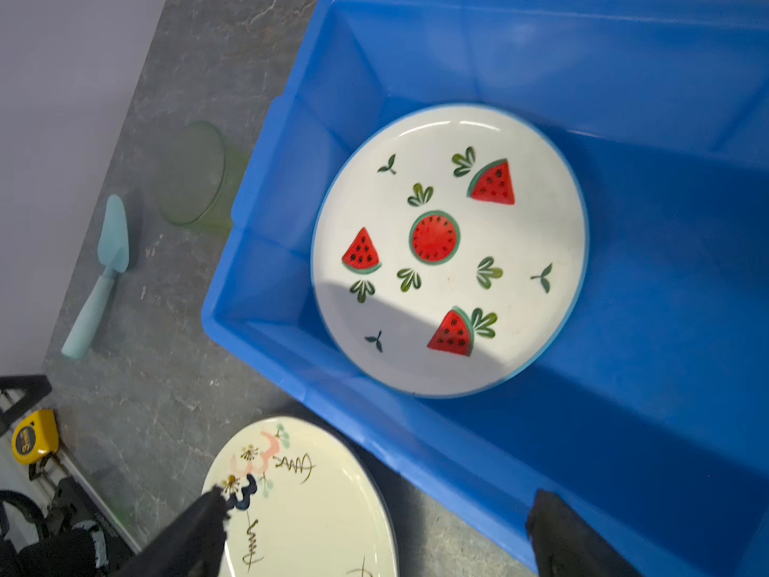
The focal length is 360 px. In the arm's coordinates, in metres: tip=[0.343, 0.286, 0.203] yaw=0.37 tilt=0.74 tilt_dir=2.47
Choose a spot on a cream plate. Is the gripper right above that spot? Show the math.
Cream plate: pixel (451, 247)
Spot straight below the gripper: (479, 418)
Gap right in the picture ≈ -0.013 m
Gap up in the picture ≈ 0.119 m
Picture right, in the arm's axes = (cos(yaw), sin(yaw)) = (cos(0.37), sin(0.37)) = (0.932, 0.362)
Picture up, in the arm's axes = (-sin(yaw), cos(yaw)) = (-0.362, 0.932)
Move = gap right × picture right + gap up × picture up = -0.013 × (0.932, 0.362) + 0.119 × (-0.362, 0.932) = (-0.055, 0.106) m
Goal = tip + move = (0.343, 0.286) + (-0.055, 0.106) = (0.288, 0.392) m
Length of the move = √((-0.055)² + 0.106²) = 0.119 m
Lined up (within 0.02 m)? 0.119 ≥ 0.02, so no
